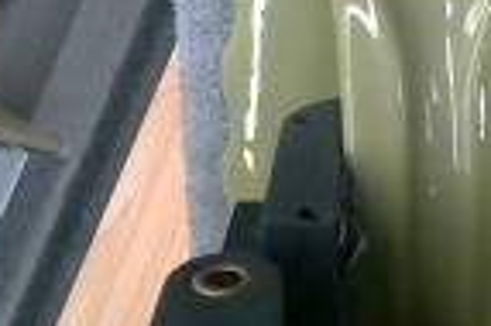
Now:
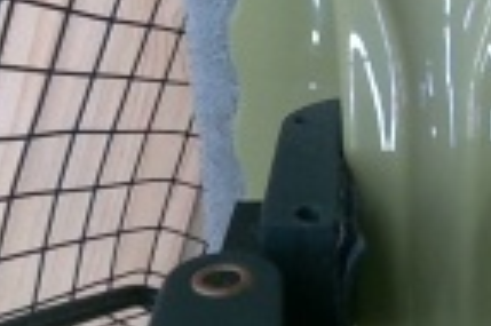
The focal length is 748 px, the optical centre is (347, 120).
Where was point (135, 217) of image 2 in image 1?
hidden
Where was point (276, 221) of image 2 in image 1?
on the gripper
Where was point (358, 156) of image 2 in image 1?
moved
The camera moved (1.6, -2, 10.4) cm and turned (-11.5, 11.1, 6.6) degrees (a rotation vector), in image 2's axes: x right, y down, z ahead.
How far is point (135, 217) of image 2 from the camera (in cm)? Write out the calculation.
In image 1: hidden, so can't triangulate
Depth by eye: about 20.8 cm
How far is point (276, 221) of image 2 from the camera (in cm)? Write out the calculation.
In image 1: it moves with the camera, so can't triangulate
Depth by eye: about 7.6 cm
